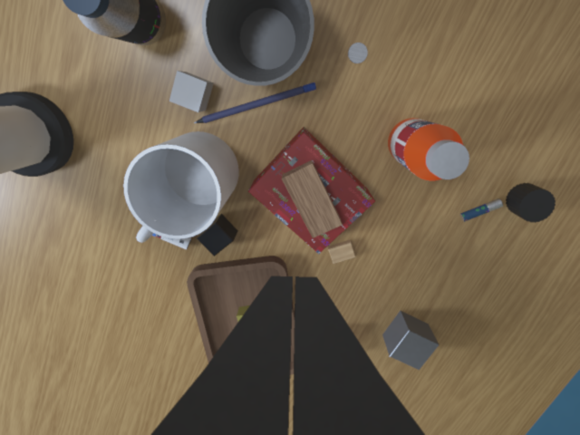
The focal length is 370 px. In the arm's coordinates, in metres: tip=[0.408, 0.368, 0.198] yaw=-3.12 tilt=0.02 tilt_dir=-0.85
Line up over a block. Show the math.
Block: pixel (312, 198)
Spot straight below the gripper: (299, 159)
Gap right in the picture ≈ 0.013 m
Gap up in the picture ≈ -0.033 m
Picture right, in the arm's axes = (cos(yaw), sin(yaw)) = (cos(-3.12), sin(-3.12)) = (-1.000, -0.022)
Picture up, in the arm's axes = (-sin(yaw), cos(yaw)) = (0.022, -1.000)
Move = gap right * picture right + gap up * picture up = 0.013 * (-1.000, -0.022) + (-0.033) * (0.022, -1.000) = (-0.014, 0.033) m
Goal = tip + move = (0.408, 0.368) + (-0.014, 0.033) = (0.394, 0.401) m
Distance to move = sqrt((-0.014)^2 + 0.033^2) = 0.036 m
Lined up already (within 0.02 m)? 0.036 >= 0.02, so no
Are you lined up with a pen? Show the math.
Pen: pixel (257, 103)
Spot straight below the gripper: (299, 159)
Gap right in the picture ≈ -0.045 m
Gap up in the picture ≈ 0.050 m
Picture right, in the arm's axes = (cos(yaw), sin(yaw)) = (cos(-3.12), sin(-3.12)) = (-1.000, -0.022)
Picture up, in the arm's axes = (-sin(yaw), cos(yaw)) = (0.022, -1.000)
Move = gap right * picture right + gap up * picture up = -0.045 * (-1.000, -0.022) + 0.050 * (0.022, -1.000) = (0.046, -0.049) m
Goal = tip + move = (0.408, 0.368) + (0.046, -0.049) = (0.454, 0.319) m
Distance to move = sqrt(0.046^2 + (-0.049)^2) = 0.067 m
Lined up (within 0.02 m)? 0.067 >= 0.02, so no
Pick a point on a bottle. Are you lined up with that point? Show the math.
Bottle: pixel (428, 149)
Spot straight below the gripper: (299, 159)
Gap right in the picture ≈ 0.106 m
Gap up in the picture ≈ 0.021 m
Picture right, in the arm's axes = (cos(yaw), sin(yaw)) = (cos(-3.12), sin(-3.12)) = (-1.000, -0.022)
Picture up, in the arm's axes = (-sin(yaw), cos(yaw)) = (0.022, -1.000)
Move = gap right * picture right + gap up * picture up = 0.106 * (-1.000, -0.022) + 0.021 * (0.022, -1.000) = (-0.106, -0.023) m
Goal = tip + move = (0.408, 0.368) + (-0.106, -0.023) = (0.302, 0.345) m
Distance to move = sqrt((-0.106)^2 + (-0.023)^2) = 0.108 m
Lined up (within 0.02 m)? 0.108 >= 0.02, so no
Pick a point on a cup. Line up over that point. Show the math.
Cup: pixel (258, 37)
Spot straight below the gripper: (299, 159)
Gap right in the picture ≈ -0.045 m
Gap up in the picture ≈ 0.113 m
Picture right, in the arm's axes = (cos(yaw), sin(yaw)) = (cos(-3.12), sin(-3.12)) = (-1.000, -0.022)
Picture up, in the arm's axes = (-sin(yaw), cos(yaw)) = (0.022, -1.000)
Move = gap right * picture right + gap up * picture up = -0.045 * (-1.000, -0.022) + 0.113 * (0.022, -1.000) = (0.047, -0.112) m
Goal = tip + move = (0.408, 0.368) + (0.047, -0.112) = (0.455, 0.256) m
Distance to move = sqrt(0.047^2 + (-0.112)^2) = 0.121 m
Lined up already (within 0.02 m)? 0.121 >= 0.02, so no
